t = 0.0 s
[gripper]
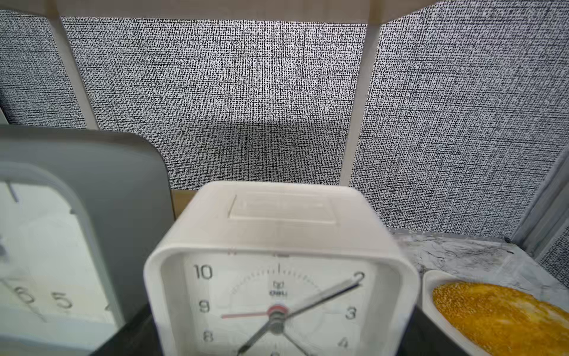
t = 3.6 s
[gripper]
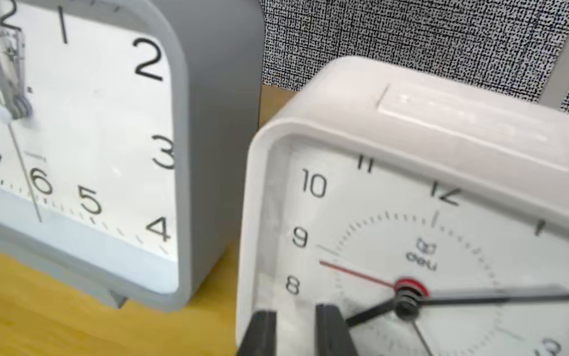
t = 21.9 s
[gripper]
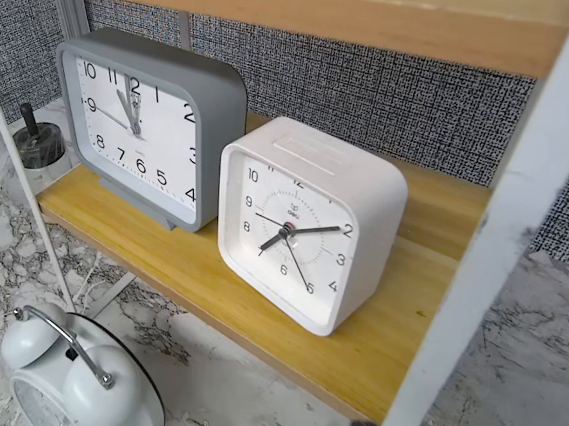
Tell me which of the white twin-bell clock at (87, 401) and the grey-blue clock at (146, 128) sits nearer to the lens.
The white twin-bell clock is nearer.
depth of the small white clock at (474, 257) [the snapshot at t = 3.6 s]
It's about 8.4 centimetres away.
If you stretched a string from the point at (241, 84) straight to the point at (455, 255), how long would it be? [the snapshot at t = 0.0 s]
That's roughly 50.7 centimetres.
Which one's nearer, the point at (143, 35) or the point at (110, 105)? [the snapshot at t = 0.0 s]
The point at (143, 35) is the nearer one.
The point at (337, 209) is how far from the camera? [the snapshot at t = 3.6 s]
Around 9.2 centimetres.
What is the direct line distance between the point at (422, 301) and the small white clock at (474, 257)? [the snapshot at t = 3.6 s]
Around 1.7 centimetres, point to point.
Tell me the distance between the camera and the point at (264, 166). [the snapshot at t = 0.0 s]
Looks like 43.9 centimetres.
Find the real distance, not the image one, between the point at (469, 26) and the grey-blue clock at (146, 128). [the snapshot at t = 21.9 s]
21.8 centimetres
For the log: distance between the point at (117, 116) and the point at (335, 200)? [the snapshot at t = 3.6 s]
6.8 centimetres or so.
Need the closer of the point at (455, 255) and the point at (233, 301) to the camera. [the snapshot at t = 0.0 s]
The nearer one is the point at (233, 301).
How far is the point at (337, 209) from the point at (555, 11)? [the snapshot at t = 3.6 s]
38.2 centimetres
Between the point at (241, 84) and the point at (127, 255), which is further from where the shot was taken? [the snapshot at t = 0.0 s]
The point at (241, 84), by depth.
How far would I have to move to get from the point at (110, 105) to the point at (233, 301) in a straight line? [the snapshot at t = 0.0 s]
I get 53.4 centimetres.
